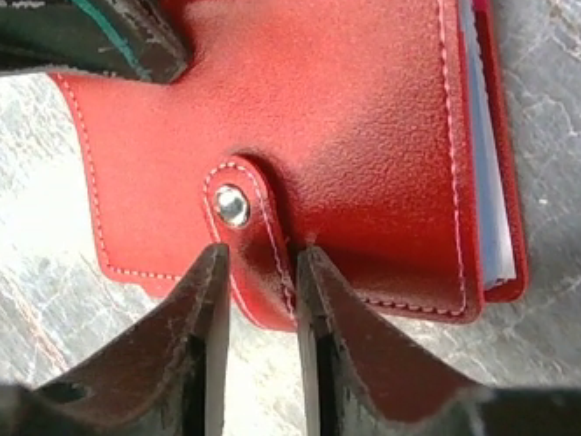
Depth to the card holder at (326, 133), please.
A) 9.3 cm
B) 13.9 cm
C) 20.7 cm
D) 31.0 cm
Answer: B)
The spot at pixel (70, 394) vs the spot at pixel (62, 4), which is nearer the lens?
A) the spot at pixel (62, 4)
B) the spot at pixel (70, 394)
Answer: B)
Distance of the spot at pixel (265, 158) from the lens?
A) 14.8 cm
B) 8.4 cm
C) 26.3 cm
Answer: A)
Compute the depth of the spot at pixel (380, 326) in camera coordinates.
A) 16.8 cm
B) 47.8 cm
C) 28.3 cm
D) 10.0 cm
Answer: D)
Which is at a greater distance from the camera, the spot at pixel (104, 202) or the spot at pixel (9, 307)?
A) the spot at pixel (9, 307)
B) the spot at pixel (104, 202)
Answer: A)
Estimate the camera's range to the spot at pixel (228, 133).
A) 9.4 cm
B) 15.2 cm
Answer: B)
